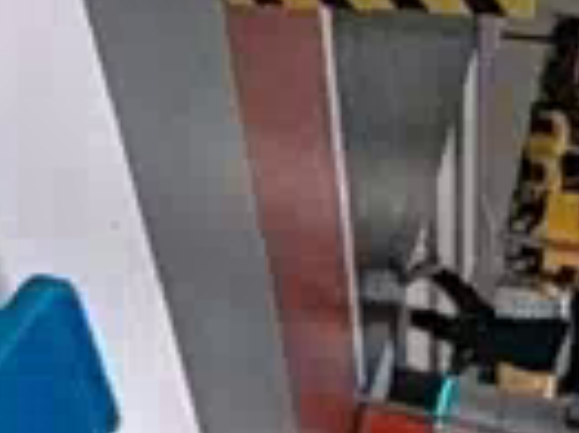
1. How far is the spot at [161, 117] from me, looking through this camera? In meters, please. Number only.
2.5
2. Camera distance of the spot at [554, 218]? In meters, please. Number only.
10.4
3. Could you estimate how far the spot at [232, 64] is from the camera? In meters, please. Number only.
2.9
